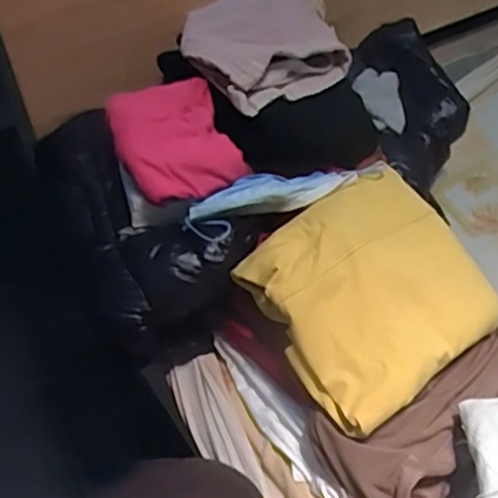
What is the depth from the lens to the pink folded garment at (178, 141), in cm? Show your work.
Edge pixels: (146, 87), (201, 198)
True size across the view ≈ 11.8 cm
Apparent size = √((201 − 146)² + (198 − 87)²) = 124 px
Focal length ≈ 660 px
Depth = focal length × true size ÷ apparent size = 660 × 11.8 ÷ 124 = 62.8 cm
